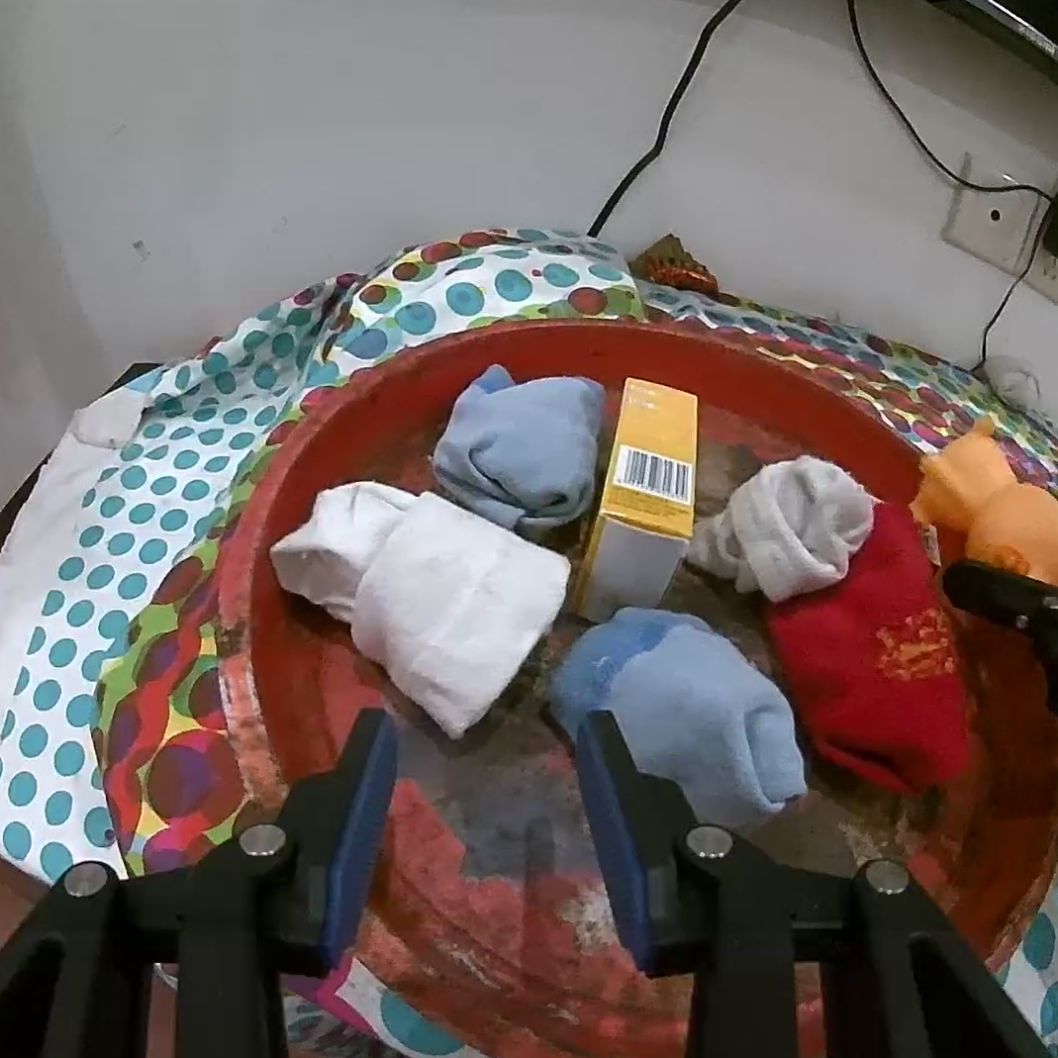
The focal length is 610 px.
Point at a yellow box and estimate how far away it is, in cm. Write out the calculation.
Position in the image: (643, 493)
Edge pixels: (598, 496), (693, 520)
Span in the image = sqrt((693 - 598)^2 + (520 - 496)^2) = 98 px
Real span: about 3.1 cm
Distance from the camera = focal length * real span / span in the image = 610 * 3.1 / 98 = 19.3 cm
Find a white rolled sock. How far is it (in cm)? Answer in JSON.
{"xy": [434, 592], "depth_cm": 16.3}
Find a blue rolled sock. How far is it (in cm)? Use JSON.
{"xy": [681, 710], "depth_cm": 14.4}
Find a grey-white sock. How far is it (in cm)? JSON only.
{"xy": [791, 523], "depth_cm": 19.0}
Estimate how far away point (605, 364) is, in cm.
30.4
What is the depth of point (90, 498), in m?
0.440
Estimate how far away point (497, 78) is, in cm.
34.8
